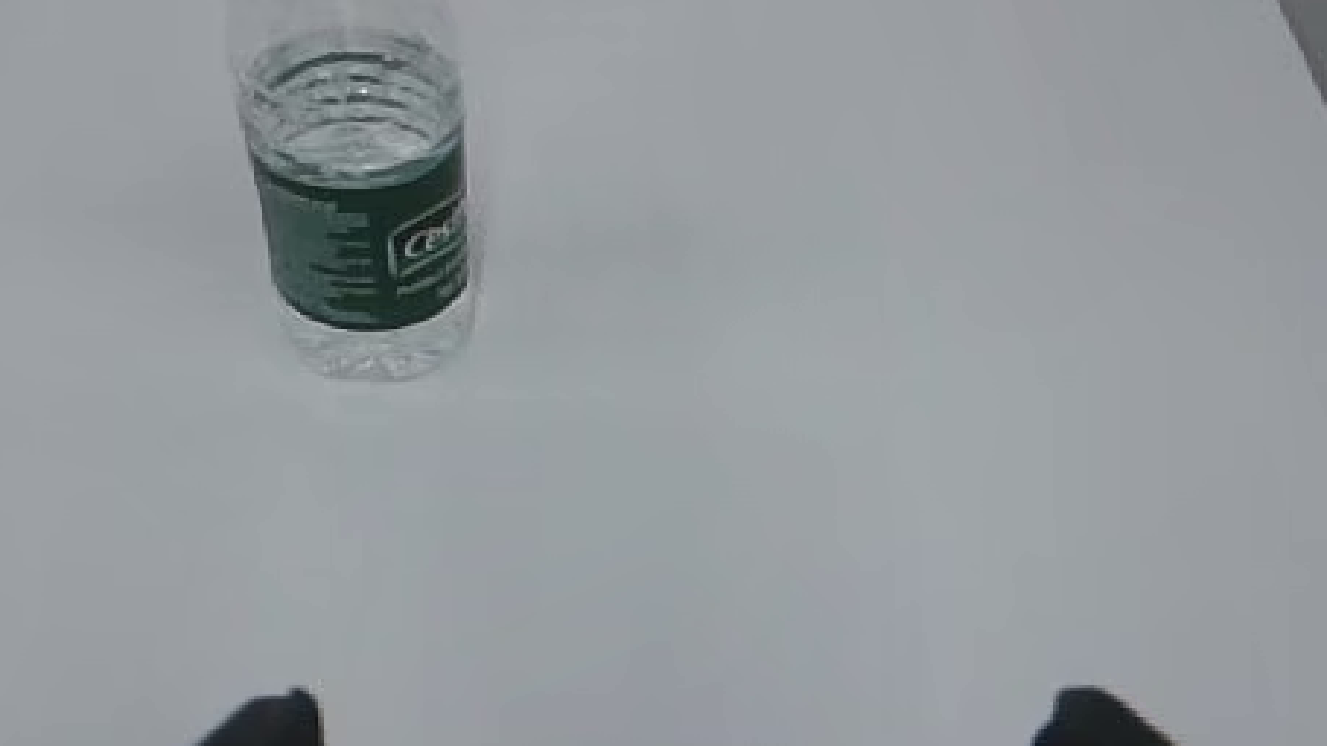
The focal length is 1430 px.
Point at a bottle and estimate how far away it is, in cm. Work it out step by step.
Location: (339, 27)
Edge pixels: (240, 99), (456, 66)
Size in pixels = sqrt((456 - 240)^2 + (99 - 66)^2) = 219 px
Physical size: about 5.5 cm
Distance from the camera = focal length * physical size / size in pixels = 1430 * 5.5 / 219 = 35.9 cm
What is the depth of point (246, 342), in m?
0.441
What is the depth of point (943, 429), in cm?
44.1
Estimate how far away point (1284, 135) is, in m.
0.543
